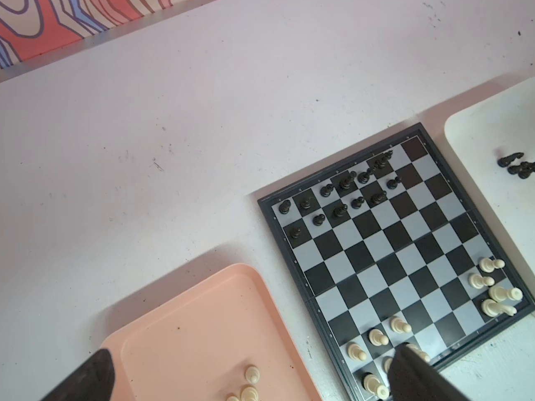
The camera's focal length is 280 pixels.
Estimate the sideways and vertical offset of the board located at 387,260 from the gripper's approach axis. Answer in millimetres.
right: 168 millimetres / down: 111 millimetres
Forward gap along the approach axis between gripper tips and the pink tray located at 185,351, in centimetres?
about 15.4 centimetres
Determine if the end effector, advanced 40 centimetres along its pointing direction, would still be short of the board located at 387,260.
no
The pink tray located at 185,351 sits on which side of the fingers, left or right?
left
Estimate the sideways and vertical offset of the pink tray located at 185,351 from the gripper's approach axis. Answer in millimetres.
left: 70 millimetres / down: 189 millimetres
